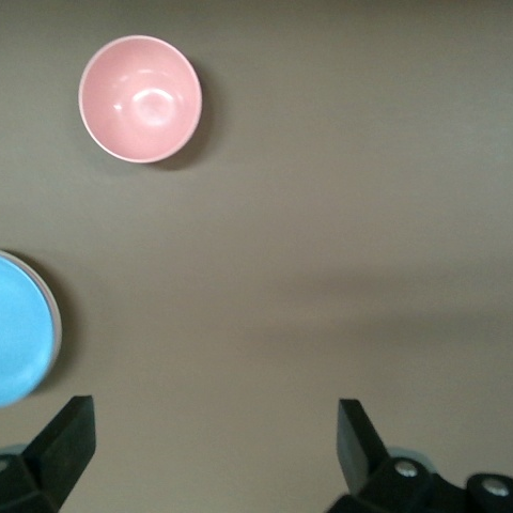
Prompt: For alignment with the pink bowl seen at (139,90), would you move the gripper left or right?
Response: Left

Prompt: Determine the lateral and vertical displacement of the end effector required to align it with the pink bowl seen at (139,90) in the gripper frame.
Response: Left by 11.5 cm, then up by 22.0 cm

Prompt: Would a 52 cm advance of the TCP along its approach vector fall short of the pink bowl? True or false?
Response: False

